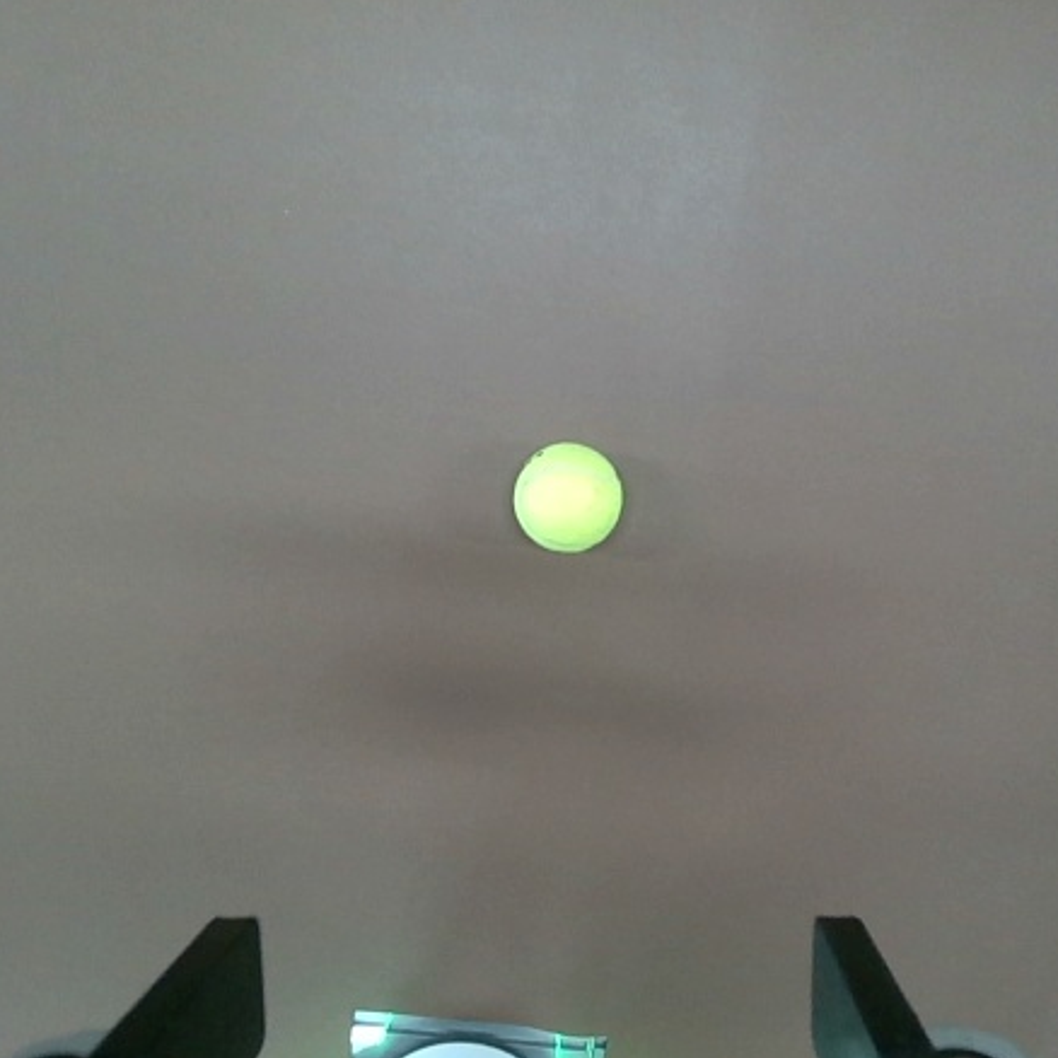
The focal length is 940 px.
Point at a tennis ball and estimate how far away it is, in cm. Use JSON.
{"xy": [568, 501], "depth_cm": 55.2}
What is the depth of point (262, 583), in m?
0.60
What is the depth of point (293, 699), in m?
0.63
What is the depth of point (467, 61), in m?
0.52
